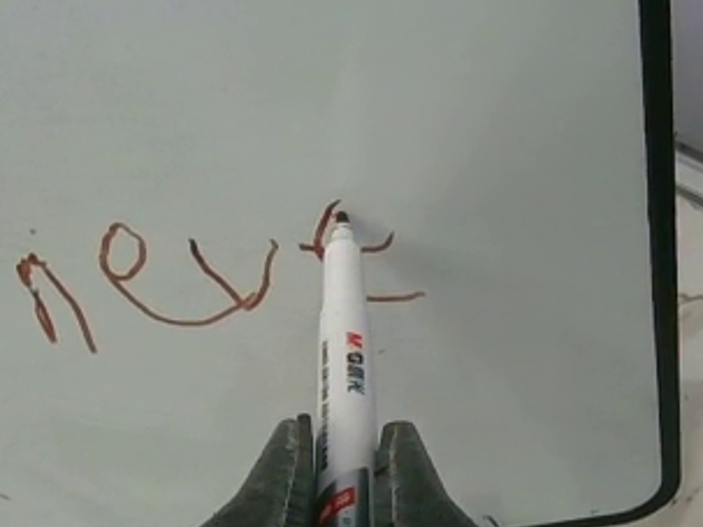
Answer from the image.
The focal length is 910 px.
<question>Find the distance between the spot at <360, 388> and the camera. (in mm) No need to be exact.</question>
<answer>144</answer>
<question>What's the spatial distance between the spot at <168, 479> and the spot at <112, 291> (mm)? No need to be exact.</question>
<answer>77</answer>
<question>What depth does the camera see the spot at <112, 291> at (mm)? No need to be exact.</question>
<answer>218</answer>
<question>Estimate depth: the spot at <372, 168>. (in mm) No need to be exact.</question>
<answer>188</answer>
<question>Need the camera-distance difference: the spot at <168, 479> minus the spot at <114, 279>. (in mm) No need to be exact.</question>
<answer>54</answer>
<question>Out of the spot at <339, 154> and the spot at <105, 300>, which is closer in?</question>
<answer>spot at <339, 154></answer>
